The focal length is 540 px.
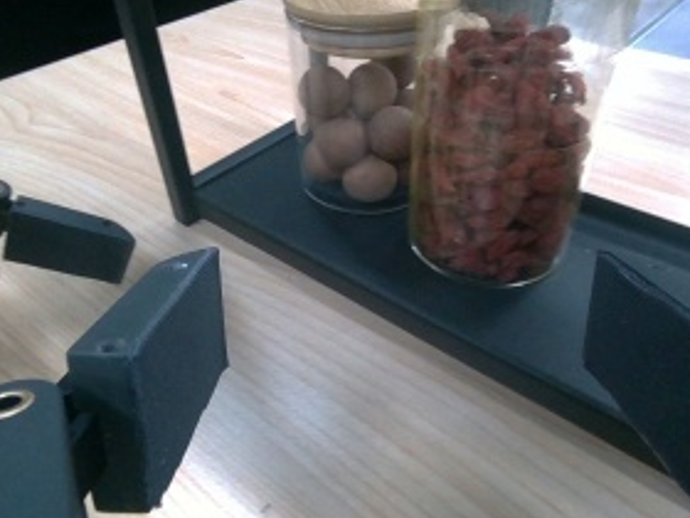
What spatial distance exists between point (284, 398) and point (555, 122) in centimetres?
13.3

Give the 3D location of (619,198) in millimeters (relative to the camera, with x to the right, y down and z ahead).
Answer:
(144, -32, 274)

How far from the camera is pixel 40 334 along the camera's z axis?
0.221 metres

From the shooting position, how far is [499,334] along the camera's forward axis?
199 mm

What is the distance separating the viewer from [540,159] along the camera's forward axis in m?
0.180

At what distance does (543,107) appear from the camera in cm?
16.9

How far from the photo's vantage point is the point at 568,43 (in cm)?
15.7

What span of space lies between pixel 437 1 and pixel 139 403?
0.483ft

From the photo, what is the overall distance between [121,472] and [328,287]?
6.56 inches

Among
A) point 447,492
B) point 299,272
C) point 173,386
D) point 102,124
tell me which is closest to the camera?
point 173,386

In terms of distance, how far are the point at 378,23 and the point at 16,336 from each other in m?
0.190

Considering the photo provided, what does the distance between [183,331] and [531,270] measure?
16.4cm

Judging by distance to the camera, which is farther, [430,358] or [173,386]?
[430,358]

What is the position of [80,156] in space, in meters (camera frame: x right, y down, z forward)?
(-0.162, -0.063, 0.330)

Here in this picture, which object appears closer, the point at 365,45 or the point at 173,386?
the point at 173,386

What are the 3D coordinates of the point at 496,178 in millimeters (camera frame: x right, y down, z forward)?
(53, -28, 186)

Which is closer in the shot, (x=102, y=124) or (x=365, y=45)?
(x=365, y=45)

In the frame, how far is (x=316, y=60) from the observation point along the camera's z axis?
0.709 ft

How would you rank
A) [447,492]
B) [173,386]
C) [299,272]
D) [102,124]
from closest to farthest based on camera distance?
[173,386], [447,492], [299,272], [102,124]

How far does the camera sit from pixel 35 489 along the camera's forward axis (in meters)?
0.050

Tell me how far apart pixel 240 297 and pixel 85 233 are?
2.71 inches

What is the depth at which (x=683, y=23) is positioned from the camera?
2.259 meters

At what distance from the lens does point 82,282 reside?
0.801 ft
